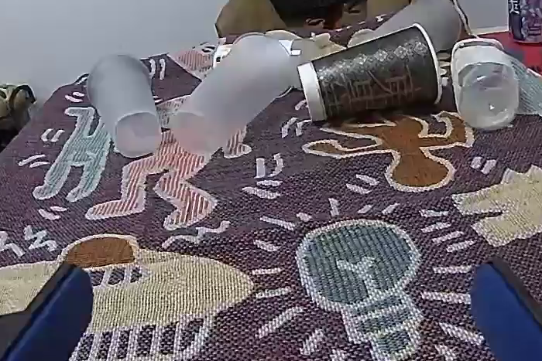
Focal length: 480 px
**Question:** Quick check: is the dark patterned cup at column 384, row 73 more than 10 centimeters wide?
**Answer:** No.

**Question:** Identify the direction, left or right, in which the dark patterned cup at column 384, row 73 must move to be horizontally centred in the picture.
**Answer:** left

